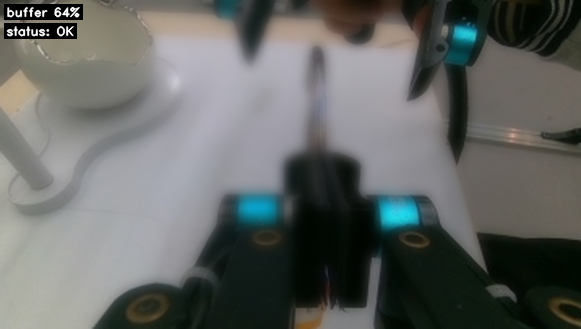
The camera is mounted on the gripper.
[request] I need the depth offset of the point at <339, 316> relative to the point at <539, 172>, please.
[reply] -77.1 cm
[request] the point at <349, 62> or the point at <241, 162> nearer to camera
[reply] The point at <241, 162>
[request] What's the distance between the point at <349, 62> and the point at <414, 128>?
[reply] 14.8 cm
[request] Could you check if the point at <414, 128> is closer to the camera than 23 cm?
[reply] No
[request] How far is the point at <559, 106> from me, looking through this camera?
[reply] 120.4 cm
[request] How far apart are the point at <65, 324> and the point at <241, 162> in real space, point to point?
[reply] 19.9 cm
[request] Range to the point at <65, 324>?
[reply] 25.3 cm
